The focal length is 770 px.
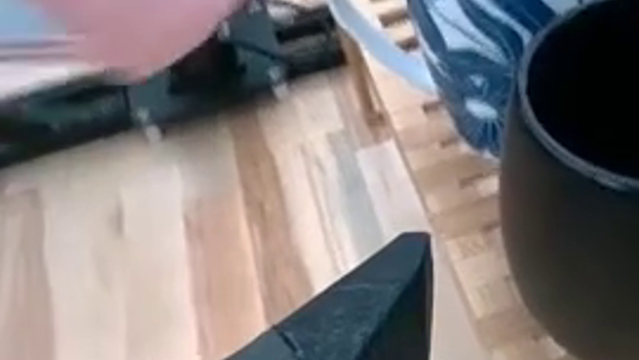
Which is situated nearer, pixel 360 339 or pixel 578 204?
pixel 360 339

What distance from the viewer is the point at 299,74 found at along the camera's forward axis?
69.4 cm

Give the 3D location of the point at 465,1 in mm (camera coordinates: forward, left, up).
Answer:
(261, -50, 62)

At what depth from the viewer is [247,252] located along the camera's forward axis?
1.862ft

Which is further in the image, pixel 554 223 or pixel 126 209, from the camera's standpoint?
pixel 126 209

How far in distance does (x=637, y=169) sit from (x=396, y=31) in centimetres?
19.8

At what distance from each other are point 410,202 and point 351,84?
0.15 meters

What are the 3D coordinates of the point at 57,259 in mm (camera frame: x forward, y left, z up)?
(611, 182, -56)

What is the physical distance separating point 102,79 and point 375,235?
0.31 m

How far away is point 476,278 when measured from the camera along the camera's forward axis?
0.29 metres

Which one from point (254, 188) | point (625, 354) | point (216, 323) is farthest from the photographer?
point (254, 188)

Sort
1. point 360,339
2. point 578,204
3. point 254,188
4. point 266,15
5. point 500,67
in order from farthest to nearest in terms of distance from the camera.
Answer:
point 266,15, point 254,188, point 500,67, point 578,204, point 360,339

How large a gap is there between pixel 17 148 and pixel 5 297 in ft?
0.47

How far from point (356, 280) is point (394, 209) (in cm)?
47.3

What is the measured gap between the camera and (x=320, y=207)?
1.905ft

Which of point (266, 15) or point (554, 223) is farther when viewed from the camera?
point (266, 15)

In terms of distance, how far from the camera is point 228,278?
1.826 ft

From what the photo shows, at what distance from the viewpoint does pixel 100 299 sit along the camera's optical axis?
573 millimetres

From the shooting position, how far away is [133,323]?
55.0cm

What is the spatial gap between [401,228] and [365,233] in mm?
25

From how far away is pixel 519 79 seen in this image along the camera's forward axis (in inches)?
8.02

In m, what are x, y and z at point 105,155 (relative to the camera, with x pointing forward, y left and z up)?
(0.682, 0.169, 0.022)

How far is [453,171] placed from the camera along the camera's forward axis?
1.101ft
